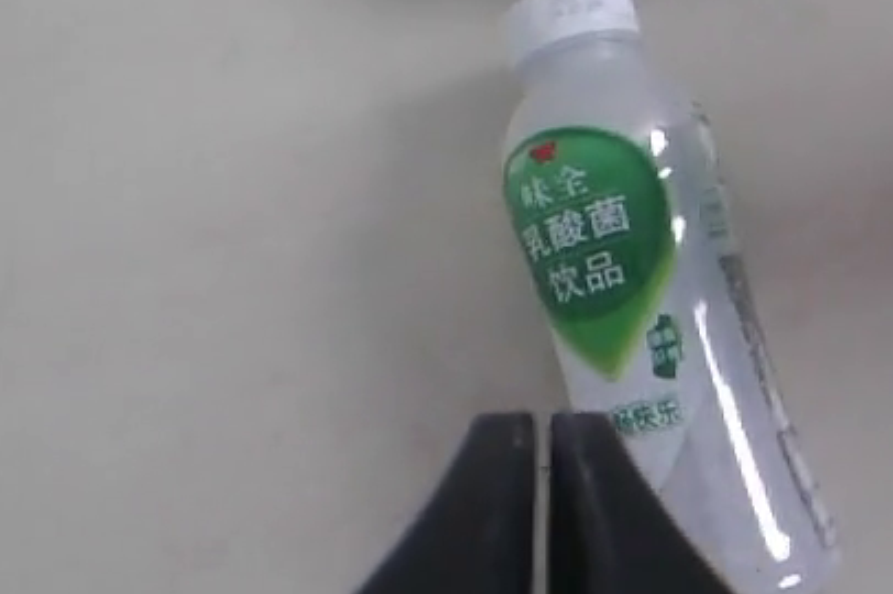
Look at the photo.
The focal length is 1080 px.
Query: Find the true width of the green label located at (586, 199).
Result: 0.041 m
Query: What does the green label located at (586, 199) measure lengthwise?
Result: 0.059 m
